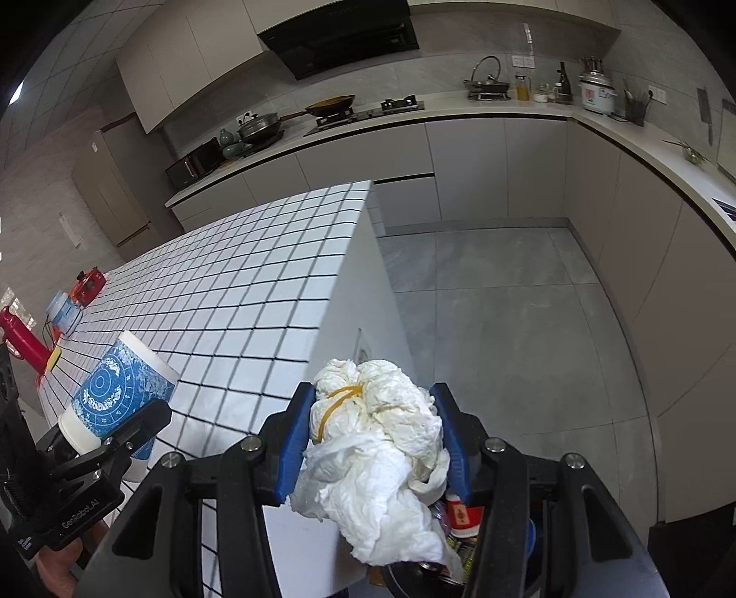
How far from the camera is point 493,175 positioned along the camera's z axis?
4.500ft

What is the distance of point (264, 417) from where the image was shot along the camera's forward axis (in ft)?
0.725

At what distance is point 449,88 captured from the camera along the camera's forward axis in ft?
4.605

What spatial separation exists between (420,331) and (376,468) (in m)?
1.266

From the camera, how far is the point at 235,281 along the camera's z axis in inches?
14.91

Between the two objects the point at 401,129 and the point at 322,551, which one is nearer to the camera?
the point at 322,551

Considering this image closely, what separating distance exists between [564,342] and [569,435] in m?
0.430

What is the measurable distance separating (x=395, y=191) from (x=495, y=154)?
0.645m

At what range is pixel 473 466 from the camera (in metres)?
0.065

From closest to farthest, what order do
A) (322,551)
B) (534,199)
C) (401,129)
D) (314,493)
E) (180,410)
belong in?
(314,493) → (322,551) → (180,410) → (401,129) → (534,199)

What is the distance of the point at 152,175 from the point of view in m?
1.711

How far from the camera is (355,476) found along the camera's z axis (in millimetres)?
71

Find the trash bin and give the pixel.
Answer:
(460, 566)

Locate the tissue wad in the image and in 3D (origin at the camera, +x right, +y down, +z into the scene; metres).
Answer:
(382, 442), at (0.004, 0.038, 0.080)

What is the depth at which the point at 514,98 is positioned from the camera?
120.3 centimetres

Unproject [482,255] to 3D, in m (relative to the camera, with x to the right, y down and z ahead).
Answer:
(0.648, -0.357, 1.531)

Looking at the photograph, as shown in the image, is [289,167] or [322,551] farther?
[289,167]

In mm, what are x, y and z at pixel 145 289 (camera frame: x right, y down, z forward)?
(-526, -66, 506)

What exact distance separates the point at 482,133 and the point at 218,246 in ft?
4.642
